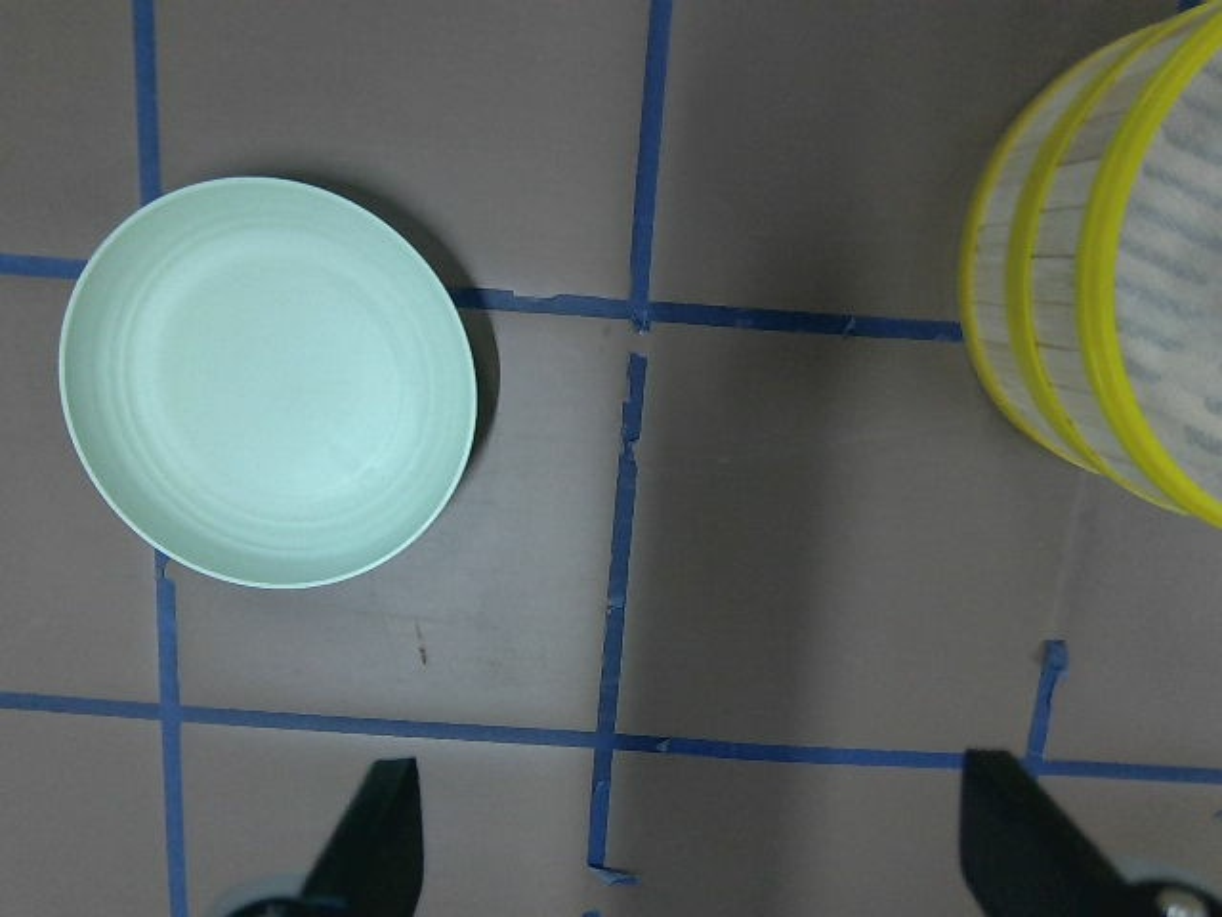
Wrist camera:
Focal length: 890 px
### Estimate depth: the pale green plate. I need it in centimeters. No need to be exact. Number only.
45

### Measure the width of the pale green plate from the image. I need it in centimeters. No need to be exact. Number only.
20

